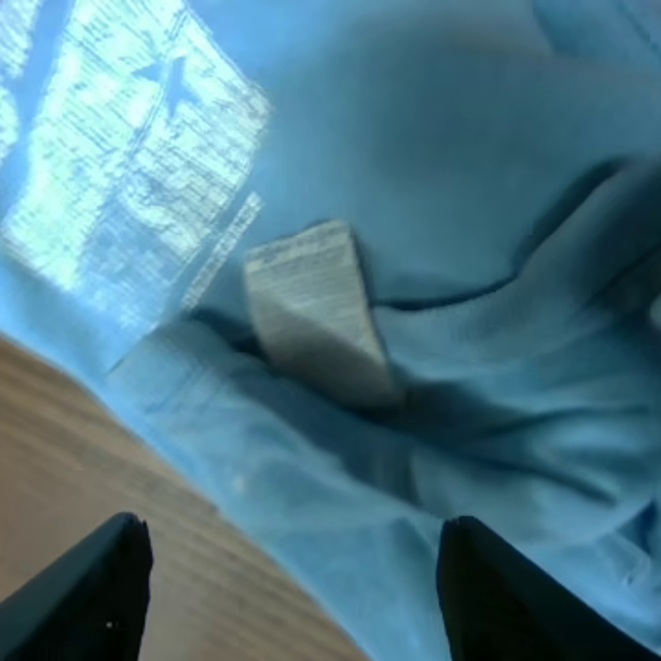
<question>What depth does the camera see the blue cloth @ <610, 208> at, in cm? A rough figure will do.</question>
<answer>14 centimetres</answer>
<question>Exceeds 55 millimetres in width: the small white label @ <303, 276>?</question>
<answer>No</answer>
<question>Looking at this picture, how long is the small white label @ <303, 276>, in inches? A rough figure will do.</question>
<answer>2 inches</answer>
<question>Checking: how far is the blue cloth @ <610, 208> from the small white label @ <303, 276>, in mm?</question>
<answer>80 millimetres</answer>
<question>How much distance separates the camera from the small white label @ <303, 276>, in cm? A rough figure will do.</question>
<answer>17 centimetres</answer>
